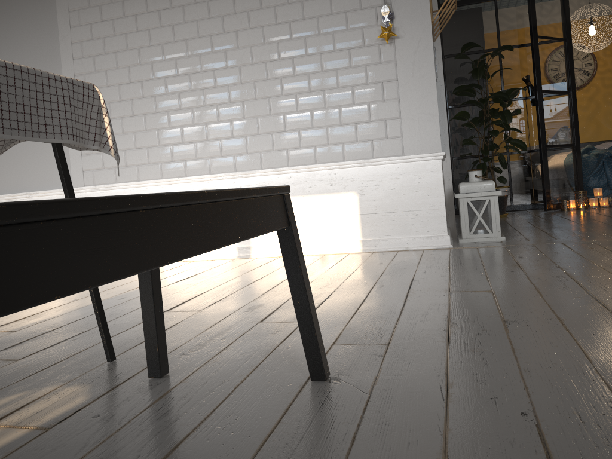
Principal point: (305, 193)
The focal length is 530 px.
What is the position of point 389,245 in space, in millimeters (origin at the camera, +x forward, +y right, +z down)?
(3390, 538, 337)

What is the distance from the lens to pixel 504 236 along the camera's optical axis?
364 cm

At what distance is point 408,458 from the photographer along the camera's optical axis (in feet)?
2.79

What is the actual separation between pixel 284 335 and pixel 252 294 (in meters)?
0.71

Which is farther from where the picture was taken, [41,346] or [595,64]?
[595,64]

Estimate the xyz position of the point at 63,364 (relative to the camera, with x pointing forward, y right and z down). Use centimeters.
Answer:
(153, -70, 49)

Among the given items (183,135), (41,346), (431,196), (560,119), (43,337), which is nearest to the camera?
(41,346)

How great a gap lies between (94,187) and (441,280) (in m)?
2.76

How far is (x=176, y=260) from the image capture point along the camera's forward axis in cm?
69

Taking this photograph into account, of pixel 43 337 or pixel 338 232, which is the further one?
pixel 338 232

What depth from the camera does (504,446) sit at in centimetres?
86

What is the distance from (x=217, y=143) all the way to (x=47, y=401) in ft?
8.44

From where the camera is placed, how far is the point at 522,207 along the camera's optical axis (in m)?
5.78

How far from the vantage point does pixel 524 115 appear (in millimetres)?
5752

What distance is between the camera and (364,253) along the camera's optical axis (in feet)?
11.1

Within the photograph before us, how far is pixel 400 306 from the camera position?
1.87m

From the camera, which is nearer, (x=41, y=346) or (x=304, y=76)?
(x=41, y=346)

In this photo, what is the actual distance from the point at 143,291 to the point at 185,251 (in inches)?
25.4

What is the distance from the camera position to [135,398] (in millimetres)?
1209

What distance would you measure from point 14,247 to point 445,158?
3.59 meters

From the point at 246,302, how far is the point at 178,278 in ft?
3.09

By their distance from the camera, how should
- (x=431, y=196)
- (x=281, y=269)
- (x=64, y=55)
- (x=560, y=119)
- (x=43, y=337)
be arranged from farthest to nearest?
(x=560, y=119), (x=64, y=55), (x=431, y=196), (x=281, y=269), (x=43, y=337)

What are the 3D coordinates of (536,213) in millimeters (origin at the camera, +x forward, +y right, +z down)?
(5327, 2327, 198)
